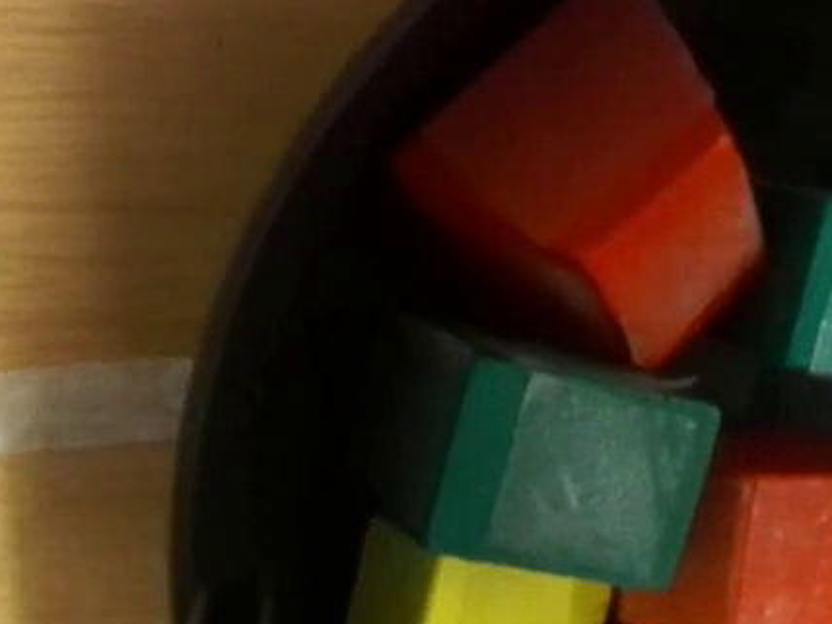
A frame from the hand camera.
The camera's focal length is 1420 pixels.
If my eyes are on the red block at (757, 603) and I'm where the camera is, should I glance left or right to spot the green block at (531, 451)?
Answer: left
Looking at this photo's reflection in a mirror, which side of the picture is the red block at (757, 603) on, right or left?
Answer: left
